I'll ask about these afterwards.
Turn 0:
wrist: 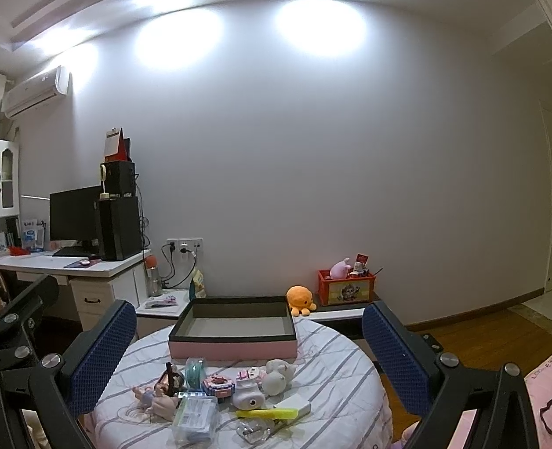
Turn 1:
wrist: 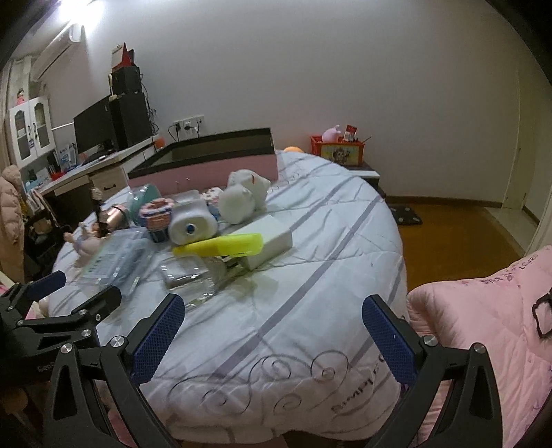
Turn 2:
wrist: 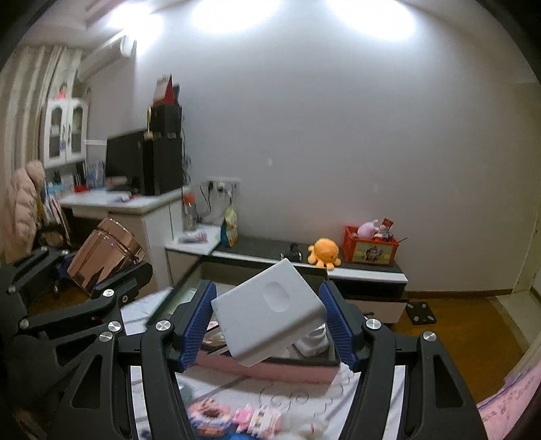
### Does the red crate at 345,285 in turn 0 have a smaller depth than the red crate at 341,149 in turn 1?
no

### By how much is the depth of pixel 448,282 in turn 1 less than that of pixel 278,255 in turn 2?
3.0 feet

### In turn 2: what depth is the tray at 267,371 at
0.7 feet

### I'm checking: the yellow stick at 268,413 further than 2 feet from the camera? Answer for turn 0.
no

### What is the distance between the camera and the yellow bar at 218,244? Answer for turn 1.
0.5 feet

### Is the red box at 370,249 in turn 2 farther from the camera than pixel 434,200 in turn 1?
no

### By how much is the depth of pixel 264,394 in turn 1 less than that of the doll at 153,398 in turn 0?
0.8 feet

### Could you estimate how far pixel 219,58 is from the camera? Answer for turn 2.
3.4 feet

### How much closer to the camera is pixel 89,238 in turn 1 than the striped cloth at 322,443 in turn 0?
0.3 feet

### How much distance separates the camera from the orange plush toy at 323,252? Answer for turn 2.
3.6 feet

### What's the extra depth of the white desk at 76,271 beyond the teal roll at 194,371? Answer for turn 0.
2.3 feet

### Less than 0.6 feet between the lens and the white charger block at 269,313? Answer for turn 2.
yes

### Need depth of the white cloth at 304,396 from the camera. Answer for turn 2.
0.7 feet

